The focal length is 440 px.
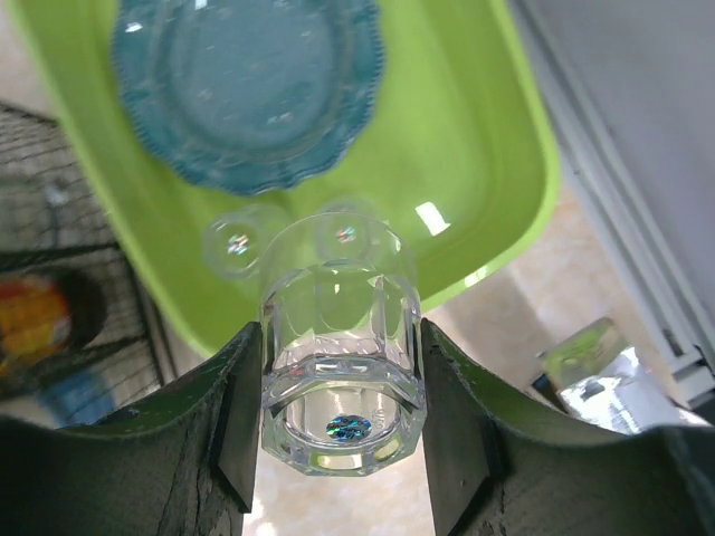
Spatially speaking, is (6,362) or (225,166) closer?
(6,362)

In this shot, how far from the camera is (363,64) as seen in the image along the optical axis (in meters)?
0.321

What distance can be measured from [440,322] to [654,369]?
0.188 meters

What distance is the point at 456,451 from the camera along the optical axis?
0.098 meters

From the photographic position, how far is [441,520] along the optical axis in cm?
11.3

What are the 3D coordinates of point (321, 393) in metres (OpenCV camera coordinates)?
(-0.009, 0.032, 0.113)

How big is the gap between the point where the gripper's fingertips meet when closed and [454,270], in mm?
170

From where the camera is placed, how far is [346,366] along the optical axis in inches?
4.46

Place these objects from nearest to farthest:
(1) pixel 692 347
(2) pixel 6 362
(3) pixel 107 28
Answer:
(2) pixel 6 362, (3) pixel 107 28, (1) pixel 692 347

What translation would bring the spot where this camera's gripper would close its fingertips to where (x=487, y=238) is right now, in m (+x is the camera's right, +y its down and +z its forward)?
(0.097, -0.044, 0.165)

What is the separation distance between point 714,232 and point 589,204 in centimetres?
9.1

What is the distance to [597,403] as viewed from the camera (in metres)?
0.219

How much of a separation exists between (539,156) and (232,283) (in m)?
0.245

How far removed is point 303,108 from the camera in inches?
13.14

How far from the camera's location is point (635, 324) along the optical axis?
366 mm

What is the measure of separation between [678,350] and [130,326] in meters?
0.462

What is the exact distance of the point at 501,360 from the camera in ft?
1.217

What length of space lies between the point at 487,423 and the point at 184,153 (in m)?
0.321

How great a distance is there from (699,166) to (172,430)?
1.256 feet

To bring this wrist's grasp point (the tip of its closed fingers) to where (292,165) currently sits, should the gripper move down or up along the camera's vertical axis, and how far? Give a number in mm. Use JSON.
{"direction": "up", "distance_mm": 100}

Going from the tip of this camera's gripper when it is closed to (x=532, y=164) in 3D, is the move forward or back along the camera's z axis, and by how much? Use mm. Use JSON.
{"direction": "forward", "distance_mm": 139}

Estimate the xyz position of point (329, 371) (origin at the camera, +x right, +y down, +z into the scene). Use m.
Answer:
(-0.007, 0.026, 0.113)

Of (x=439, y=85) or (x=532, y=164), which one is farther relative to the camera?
(x=439, y=85)

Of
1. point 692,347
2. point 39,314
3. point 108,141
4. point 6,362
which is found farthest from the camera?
point 692,347

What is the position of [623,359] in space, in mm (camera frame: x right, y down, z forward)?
(132, 43, 215)

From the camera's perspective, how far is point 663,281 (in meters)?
0.365

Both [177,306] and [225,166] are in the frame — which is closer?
[177,306]
